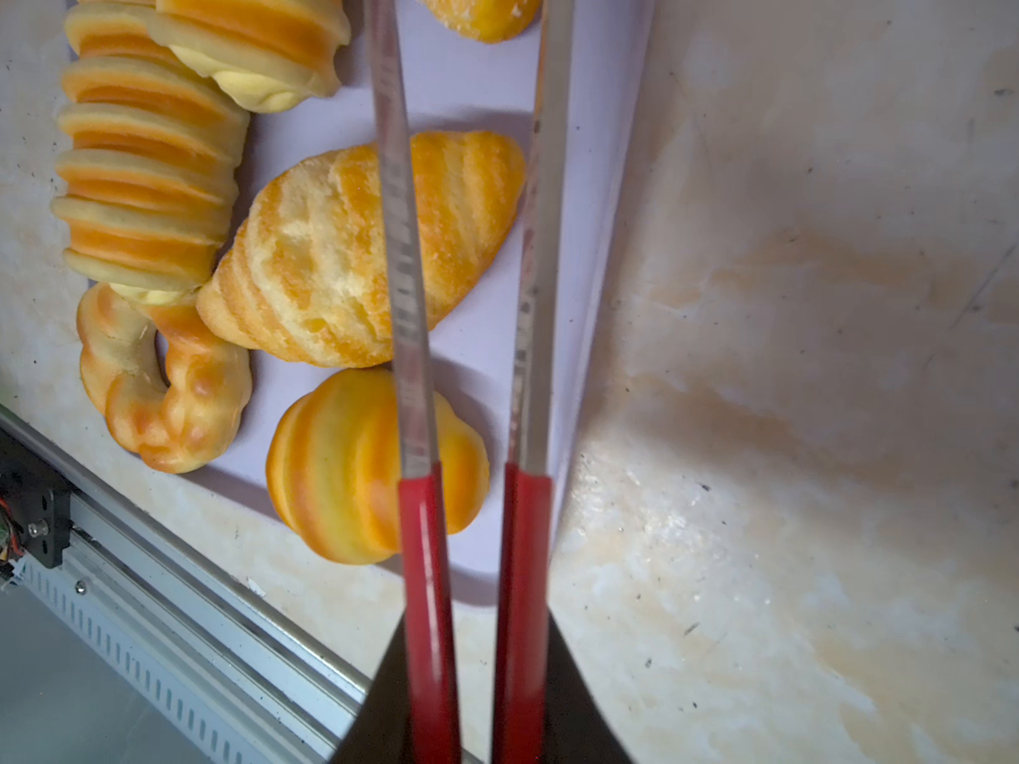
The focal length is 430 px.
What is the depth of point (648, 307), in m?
0.140
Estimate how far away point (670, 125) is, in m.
0.130
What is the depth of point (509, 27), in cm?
12.6
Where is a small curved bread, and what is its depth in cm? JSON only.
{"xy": [176, 425], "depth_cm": 20.0}
